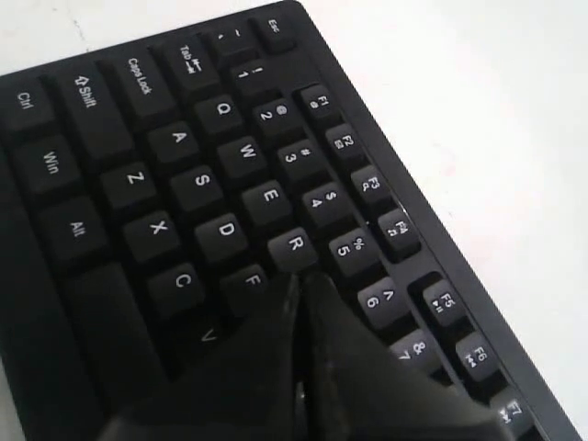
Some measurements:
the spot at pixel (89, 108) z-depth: 15.3 cm.
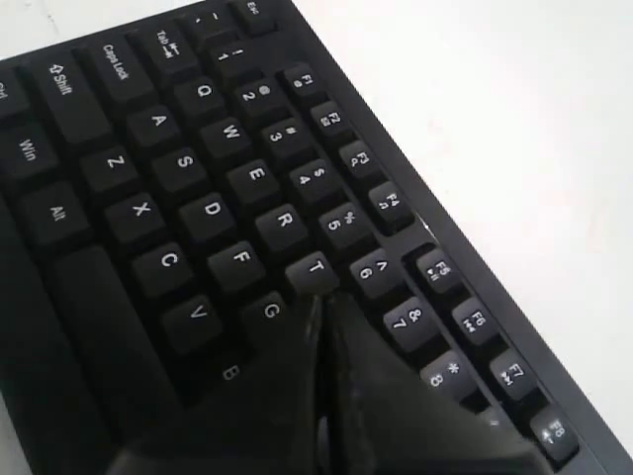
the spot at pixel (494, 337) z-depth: 15.4 cm.
